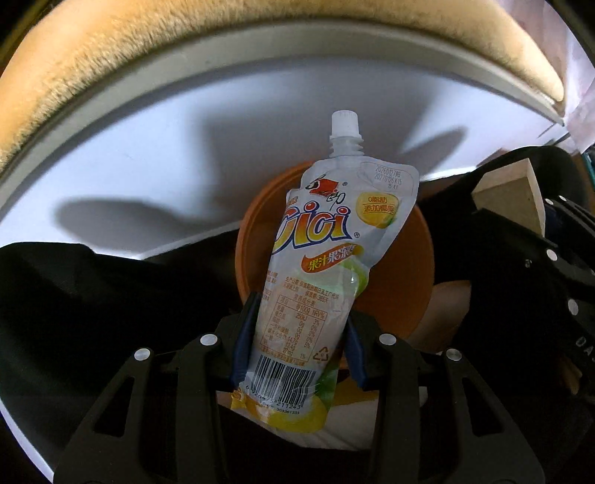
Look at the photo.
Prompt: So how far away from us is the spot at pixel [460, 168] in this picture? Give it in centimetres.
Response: 50 centimetres.

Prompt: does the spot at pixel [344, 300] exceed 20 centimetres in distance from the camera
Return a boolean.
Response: False

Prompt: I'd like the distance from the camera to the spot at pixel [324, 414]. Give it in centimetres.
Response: 8 centimetres.

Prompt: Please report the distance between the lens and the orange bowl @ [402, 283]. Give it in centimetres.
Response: 30 centimetres.

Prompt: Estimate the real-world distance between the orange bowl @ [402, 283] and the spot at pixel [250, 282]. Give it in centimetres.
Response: 21 centimetres.

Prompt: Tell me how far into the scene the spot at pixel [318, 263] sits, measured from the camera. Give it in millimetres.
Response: 90 millimetres.

